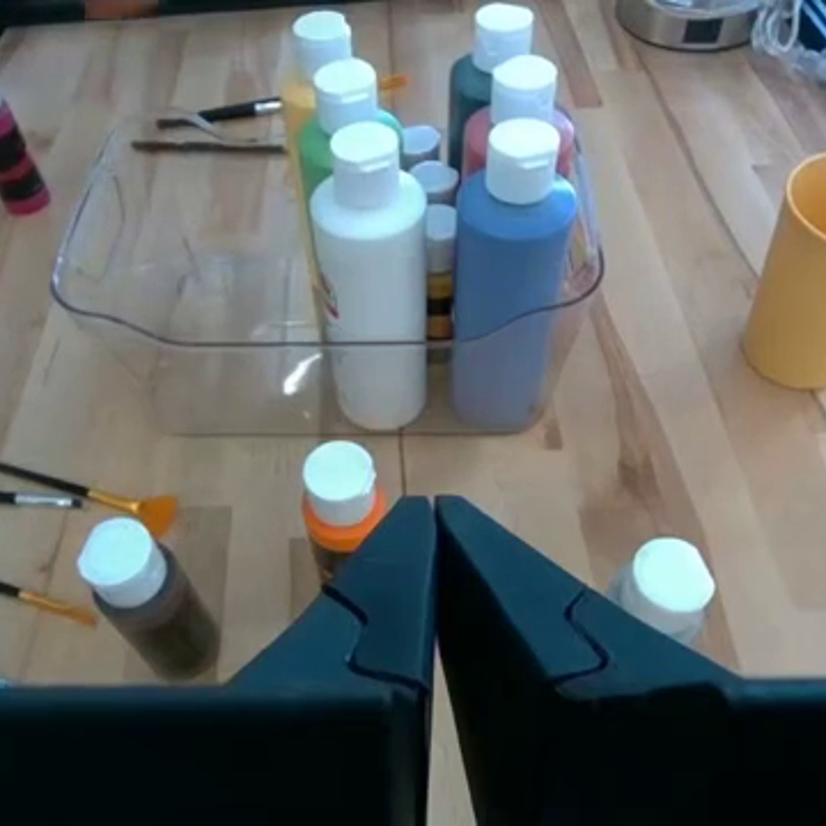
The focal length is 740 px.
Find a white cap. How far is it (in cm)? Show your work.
Location: (340, 480)
Edge pixels: (339, 441), (339, 526)
Size in pixels = 526 - 441 = 85 px
Actual size ≈ 3.2 cm
Distance from the camera = focal length × actual size / size in pixels = 740 × 3.2 / 85 = 27.9 cm
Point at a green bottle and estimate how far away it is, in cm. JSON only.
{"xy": [345, 81], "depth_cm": 31.3}
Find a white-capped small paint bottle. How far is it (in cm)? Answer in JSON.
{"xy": [661, 588], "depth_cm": 24.4}
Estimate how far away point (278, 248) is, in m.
0.50
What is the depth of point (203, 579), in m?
0.36
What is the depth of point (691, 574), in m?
0.25
